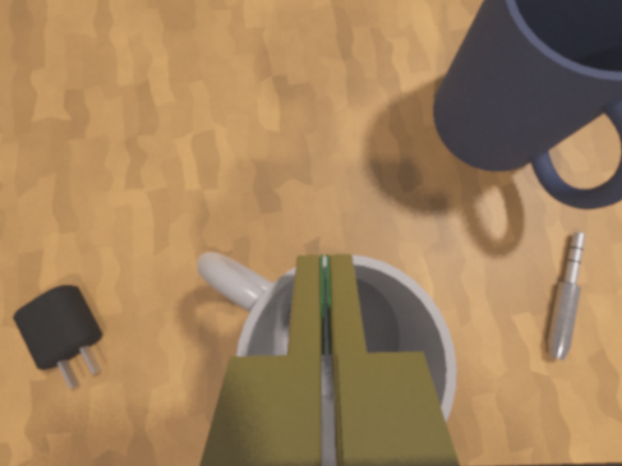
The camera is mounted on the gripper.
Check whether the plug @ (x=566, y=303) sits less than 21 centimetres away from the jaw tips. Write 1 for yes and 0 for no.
1
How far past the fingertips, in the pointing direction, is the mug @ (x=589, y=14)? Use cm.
Approx. 11.0 centimetres.
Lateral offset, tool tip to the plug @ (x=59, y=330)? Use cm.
Left: 13.3 centimetres.
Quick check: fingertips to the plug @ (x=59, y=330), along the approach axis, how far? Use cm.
Approx. 6.8 centimetres.
